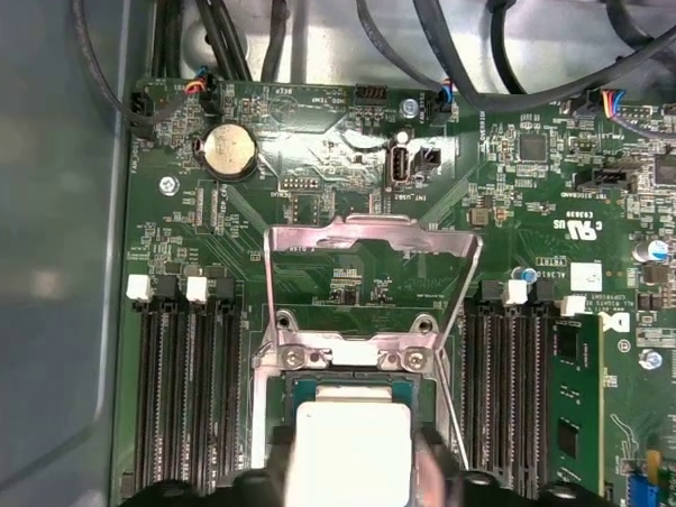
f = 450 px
In camera coordinates, the spot at (x=434, y=33) has a depth of 13.4 centimeters.
The spot at (x=99, y=151) has a depth from the camera of 15.6 centimeters.
The spot at (x=407, y=356) is at a depth of 17.0 centimeters.
From the look of it, the spot at (x=640, y=224) is 18.4 centimeters from the camera.
